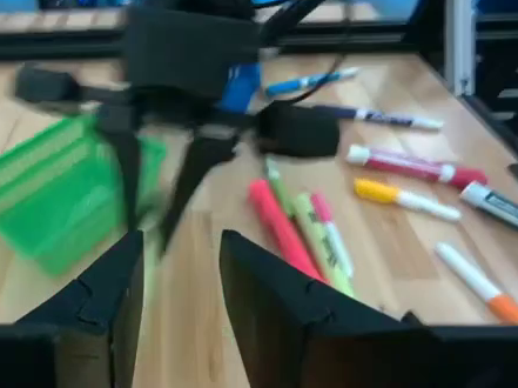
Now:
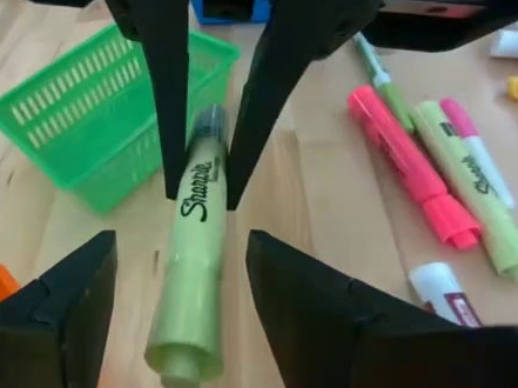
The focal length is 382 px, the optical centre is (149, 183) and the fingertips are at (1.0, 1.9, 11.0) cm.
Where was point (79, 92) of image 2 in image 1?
[31, 173]
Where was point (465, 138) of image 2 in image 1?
[324, 223]
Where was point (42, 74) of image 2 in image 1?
[6, 156]
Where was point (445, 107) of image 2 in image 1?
[314, 200]
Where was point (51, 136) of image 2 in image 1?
[6, 209]
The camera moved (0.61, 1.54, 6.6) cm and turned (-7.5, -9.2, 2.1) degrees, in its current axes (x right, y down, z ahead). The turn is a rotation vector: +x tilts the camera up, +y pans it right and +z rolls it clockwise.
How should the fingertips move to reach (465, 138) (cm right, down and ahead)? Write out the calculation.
In image 1: (324, 223)
Lens distortion: small
Corrected for the turn = (324, 223) rotated by (7.5, 9.2, -2.1) degrees = (404, 166)
Parallax in x = 404 − 465 = -61 px
Pixels from centre = 404 − 149 = 255 px
Depth = (focal length × move right − pixels from centre × move ahead) ÷ parallax = (382 × 0.61 − 255 × 6.6) ÷ (-61) = (233.02 − 1683) ÷ (-61) = -1449.98 ÷ (-61) = 23.8 cm
Right of the camera ≈ 20.0 cm
Down from the camera ≈ -2.9 cm
From the fingertips = (right, down, depth) − fingertips = (20.0, -2.9, 23.8) − (1.0, 1.9, 11.0) = (19.0, -4.8, 12.8) cm
Would closing now pinch that exact spot? no
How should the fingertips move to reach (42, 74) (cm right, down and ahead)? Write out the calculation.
In image 1: (6, 156)
Lens distortion: small
Corrected for the turn = (6, 156) rotated by (7.5, 9.2, -2.1) degrees = (69, 111)
Parallax in y = 111 − 74 = 37 px
Pixels from centre = 111 − 183 = -72 px
Depth = (focal length × move down − pixels from centre × move ahead) ÷ parallax = (382 × 1.54 − (-72) × 6.6) ÷ 37 = (588.28 − (-475.2)) ÷ 37 = 1063.48 ÷ 37 = 28.7 cm
Right of the camera = (x − centre x) × depth ÷ focal length = (42 − 149) × 28.7 ÷ 382 = -8.0 cm
Down from the camera = (y − centre y) × depth ÷ focal length = (74 − 183) × 28.7 ÷ 382 = -8.2 cm
From the fingertips = (right, down, depth) − fingertips = (-8.0, -8.2, 28.7) − (1.0, 1.9, 11.0) = (-9.0, -10.1, 17.7) cm
Would closing now pinch that exact spot? no
